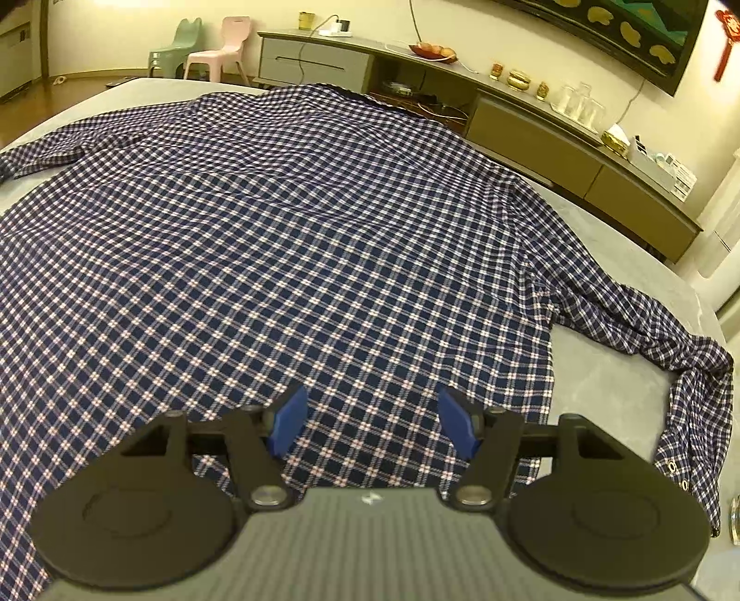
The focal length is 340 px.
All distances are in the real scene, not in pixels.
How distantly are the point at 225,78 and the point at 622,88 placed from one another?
7.621 ft

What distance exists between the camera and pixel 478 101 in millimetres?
1196

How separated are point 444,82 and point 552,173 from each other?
0.672 m

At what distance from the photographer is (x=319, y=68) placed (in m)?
1.343

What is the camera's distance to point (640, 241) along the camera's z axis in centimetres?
125.9

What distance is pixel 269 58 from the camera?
1.375 metres

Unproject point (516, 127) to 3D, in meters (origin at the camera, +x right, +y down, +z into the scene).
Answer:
(0.620, -0.799, 1.199)

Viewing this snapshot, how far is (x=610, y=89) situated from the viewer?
109.3cm

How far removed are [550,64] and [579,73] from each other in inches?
6.01

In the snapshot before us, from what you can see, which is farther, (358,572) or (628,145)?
(628,145)

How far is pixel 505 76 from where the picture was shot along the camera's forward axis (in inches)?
51.75

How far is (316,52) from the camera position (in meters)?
1.289

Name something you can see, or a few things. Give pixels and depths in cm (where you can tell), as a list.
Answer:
- low cabinet (508, 129): 122.0 cm
- navy plaid shirt (277, 222)

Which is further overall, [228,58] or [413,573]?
[228,58]

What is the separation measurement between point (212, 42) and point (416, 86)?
153.6cm

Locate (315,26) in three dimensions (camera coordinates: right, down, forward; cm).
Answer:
(-30.5, -166.6, 143.5)

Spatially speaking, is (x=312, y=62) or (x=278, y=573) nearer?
(x=278, y=573)

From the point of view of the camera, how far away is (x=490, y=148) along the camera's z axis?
1.316m
